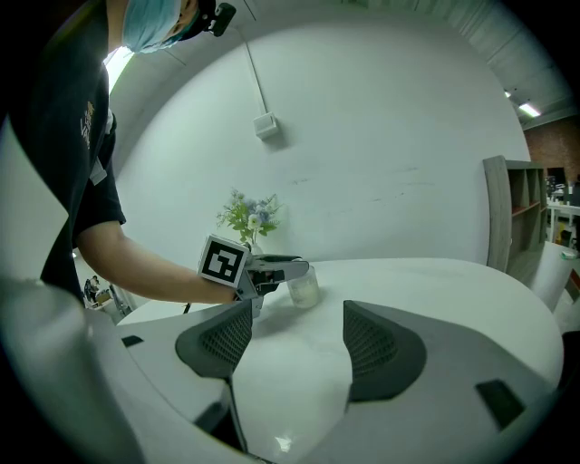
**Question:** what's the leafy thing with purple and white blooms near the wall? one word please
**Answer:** flowers

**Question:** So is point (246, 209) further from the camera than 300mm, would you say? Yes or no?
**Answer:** Yes.

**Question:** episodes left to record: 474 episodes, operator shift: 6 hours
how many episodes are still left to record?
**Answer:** 474 episodes

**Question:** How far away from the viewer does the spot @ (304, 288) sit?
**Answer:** Roughly 287mm.

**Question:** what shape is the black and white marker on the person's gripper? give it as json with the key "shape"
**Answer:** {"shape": "square"}

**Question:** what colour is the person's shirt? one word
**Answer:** black

